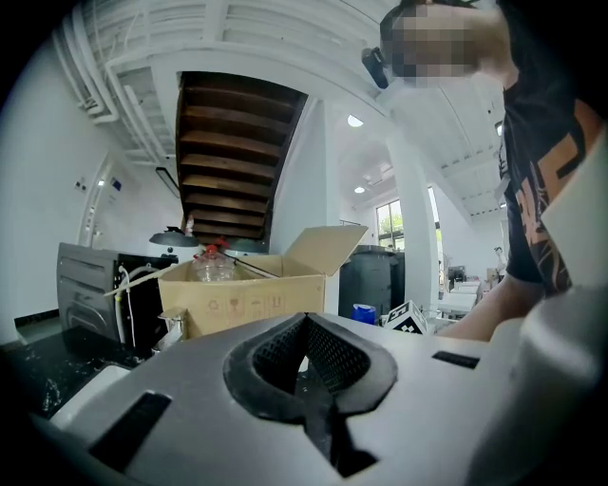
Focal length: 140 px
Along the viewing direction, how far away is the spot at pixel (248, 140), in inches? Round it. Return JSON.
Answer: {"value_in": 54}
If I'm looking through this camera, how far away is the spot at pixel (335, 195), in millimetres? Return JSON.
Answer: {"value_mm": 876}
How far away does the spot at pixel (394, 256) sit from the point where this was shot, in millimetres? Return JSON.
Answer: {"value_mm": 1324}
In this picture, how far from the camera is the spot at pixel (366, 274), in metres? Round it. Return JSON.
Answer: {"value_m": 0.94}
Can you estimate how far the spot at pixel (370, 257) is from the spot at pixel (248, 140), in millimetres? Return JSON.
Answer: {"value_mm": 1736}
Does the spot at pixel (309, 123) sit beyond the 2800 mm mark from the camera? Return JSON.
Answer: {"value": false}
